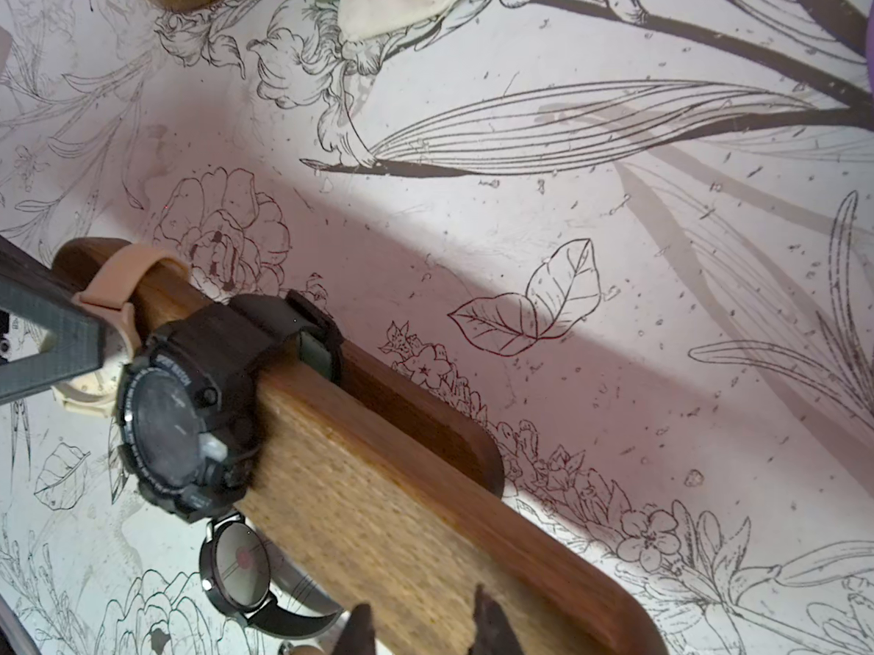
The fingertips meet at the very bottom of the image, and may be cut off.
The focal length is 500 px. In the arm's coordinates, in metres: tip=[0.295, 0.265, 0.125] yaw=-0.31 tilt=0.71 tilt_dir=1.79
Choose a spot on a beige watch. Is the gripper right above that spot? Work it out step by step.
Beige watch: pixel (84, 394)
Going straight down, the gripper lands at: (474, 587)
Gap right in the image ≈ -0.137 m
Gap up in the image ≈ 0.045 m
Image right, in the arm's axes = (cos(yaw), sin(yaw)) = (cos(-0.31), sin(-0.31)) = (0.952, -0.305)
Image up, in the arm's axes = (-sin(yaw), cos(yaw)) = (0.305, 0.952)
Move = gap right × image right + gap up × image up = -0.137 × (0.952, -0.305) + 0.045 × (0.305, 0.952) = (-0.117, 0.085) m
Goal = tip + move = (0.295, 0.265) + (-0.117, 0.085) = (0.178, 0.350) m
Distance to move = √((-0.117)² + 0.085²) = 0.145 m
Lined up (within 0.02 m)? 0.145 ≥ 0.02, so no
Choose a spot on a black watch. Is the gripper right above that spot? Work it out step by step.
Black watch: pixel (237, 575)
Going straight down, the gripper lands at: (474, 587)
Gap right in the image ≈ -0.134 m
Gap up in the image ≈ -0.028 m, ignoring height (the point only appears above the landing spot because of the viewpoint)
Image right, in the arm's axes = (cos(yaw), sin(yaw)) = (cos(-0.31), sin(-0.31)) = (0.952, -0.305)
Image up, in the arm's axes = (-sin(yaw), cos(yaw)) = (0.305, 0.952)
Move = gap right × image right + gap up × image up = -0.134 × (0.952, -0.305) + (-0.028) × (0.305, 0.952) = (-0.136, 0.014) m
Goal = tip + move = (0.295, 0.265) + (-0.136, 0.014) = (0.159, 0.279) m
Distance to move = √((-0.136)² + 0.014²) = 0.137 m
Lined up (within 0.02 m)? 0.137 ≥ 0.02, so no
